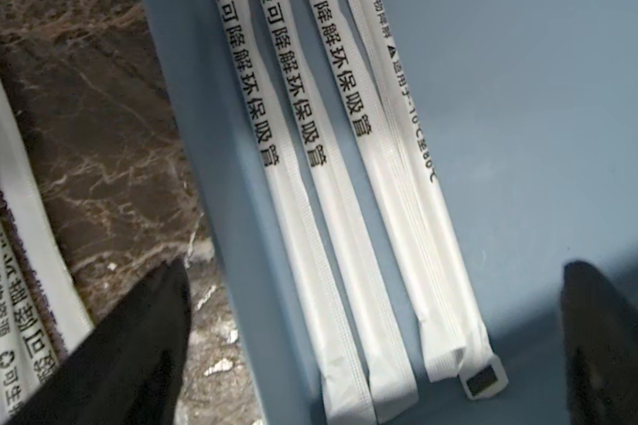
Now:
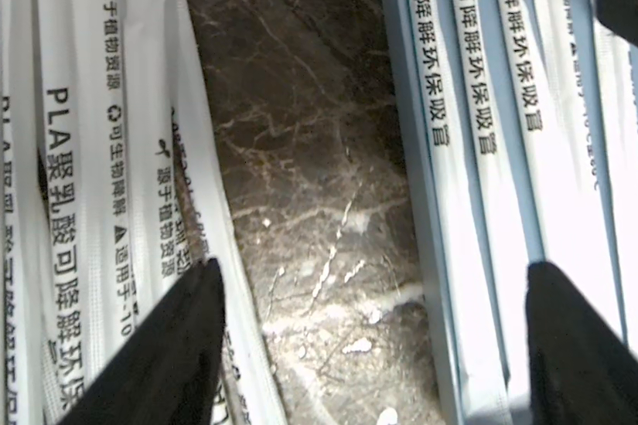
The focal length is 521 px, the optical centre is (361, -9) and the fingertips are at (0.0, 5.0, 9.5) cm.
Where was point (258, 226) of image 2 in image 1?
[104, 271]
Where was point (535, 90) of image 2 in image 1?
[359, 97]
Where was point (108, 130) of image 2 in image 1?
out of view
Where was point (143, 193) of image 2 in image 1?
out of view
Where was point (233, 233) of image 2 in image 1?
[73, 284]
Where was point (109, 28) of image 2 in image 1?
out of view
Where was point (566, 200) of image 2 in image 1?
[406, 195]
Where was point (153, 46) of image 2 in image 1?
out of view
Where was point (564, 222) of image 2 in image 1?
[408, 216]
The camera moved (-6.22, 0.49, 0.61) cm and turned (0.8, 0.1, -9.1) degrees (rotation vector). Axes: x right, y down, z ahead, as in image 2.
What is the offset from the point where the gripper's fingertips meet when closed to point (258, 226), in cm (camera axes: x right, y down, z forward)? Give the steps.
Match in image 1: (104, 271)
Lens distortion: small
With the camera's turn undone = (104, 271) rotated by (-0.8, -0.1, 9.1) degrees = (59, 236)
Shift in x = 59 - 258 = -199 px
Pixels from centre = 59 - 361 = -302 px
Depth = (focal length * move right - pixels from centre * move ahead) / shift = (521 * (-6.22) - (-302) * 0.61) / (-199) = (-3240.62 - (-184.22)) / (-199) = -3056.4 / (-199) = 15.4 cm
Right of the camera ≈ -3.0 cm
Down from the camera ≈ 6.5 cm
Offset = (right, down, depth) - fingertips = (-3.0, 6.5, 15.4) - (0.0, 5.0, 9.5) = (-3.0, 1.5, 5.9) cm
Is that point where the fingertips would close? no
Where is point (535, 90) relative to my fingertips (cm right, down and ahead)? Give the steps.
Match in image 1: (359, 97)
Lens distortion: small
With the camera's turn undone = (359, 97) rotated by (-0.8, -0.1, 9.1) degrees = (341, 103)
Shift in x = 341 - 535 = -194 px
Pixels from centre = 341 - 361 = -20 px
Depth = (focal length * move right - pixels from centre * move ahead) / shift = (521 * (-6.22) - (-20) * 0.61) / (-194) = (-3240.62 - (-12.2)) / (-194) = -3228.42 / (-194) = 16.6 cm
Right of the camera ≈ 5.5 cm
Down from the camera ≈ 3.0 cm
Offset = (right, down, depth) - fingertips = (5.5, 3.0, 16.6) - (0.0, 5.0, 9.5) = (5.5, -2.0, 7.1) cm
Is that point where the fingertips would close? no
